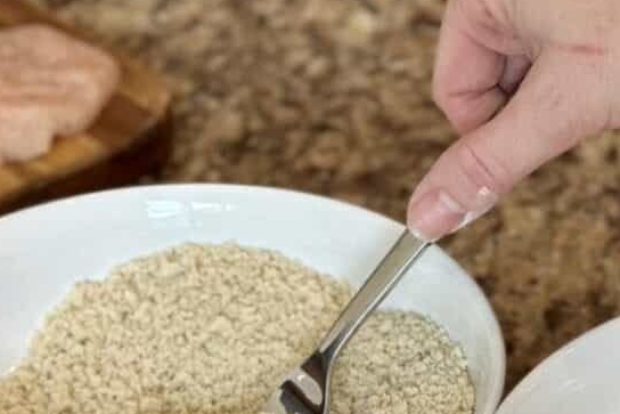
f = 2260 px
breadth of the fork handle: 0.4 inches
